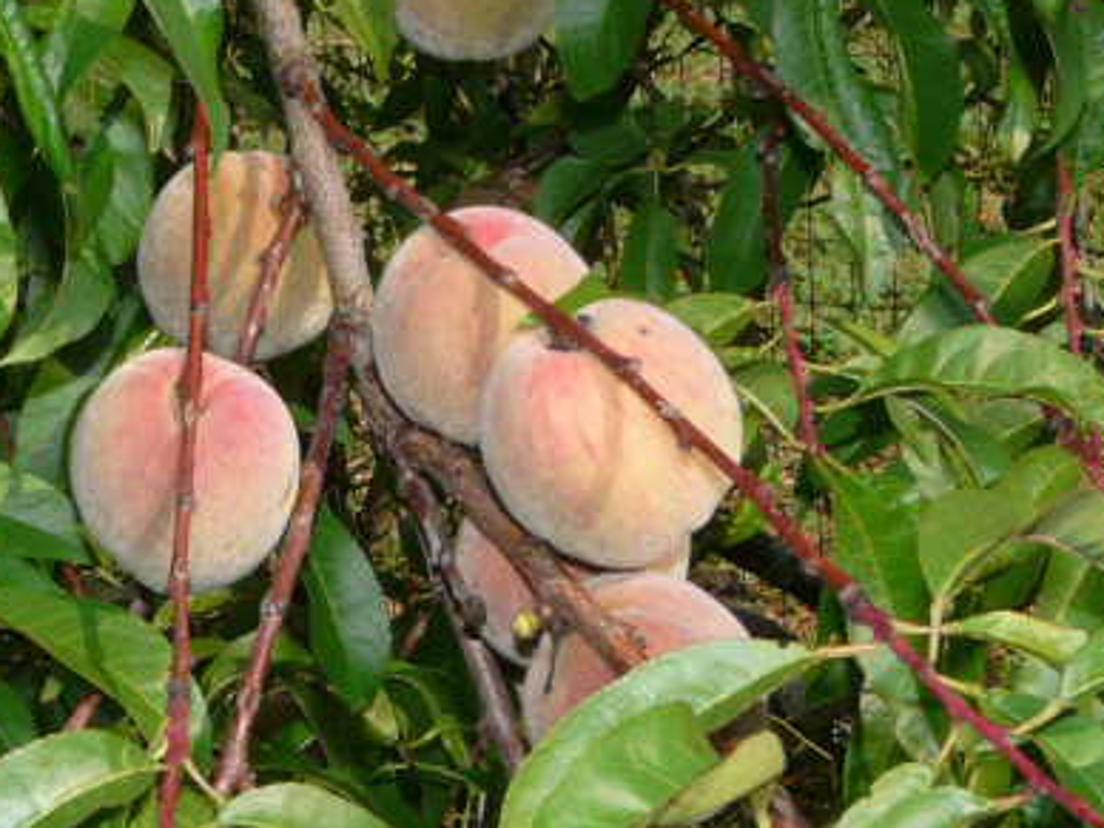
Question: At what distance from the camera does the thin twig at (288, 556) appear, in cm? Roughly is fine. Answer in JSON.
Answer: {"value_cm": 70}

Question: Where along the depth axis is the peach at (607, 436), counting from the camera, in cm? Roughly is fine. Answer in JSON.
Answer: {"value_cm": 70}

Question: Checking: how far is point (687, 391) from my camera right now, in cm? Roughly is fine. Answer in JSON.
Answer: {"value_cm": 71}

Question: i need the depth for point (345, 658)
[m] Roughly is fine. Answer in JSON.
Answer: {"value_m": 0.80}

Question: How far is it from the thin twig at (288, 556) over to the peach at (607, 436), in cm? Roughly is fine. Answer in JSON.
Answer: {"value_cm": 9}

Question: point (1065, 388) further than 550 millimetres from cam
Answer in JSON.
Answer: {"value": true}

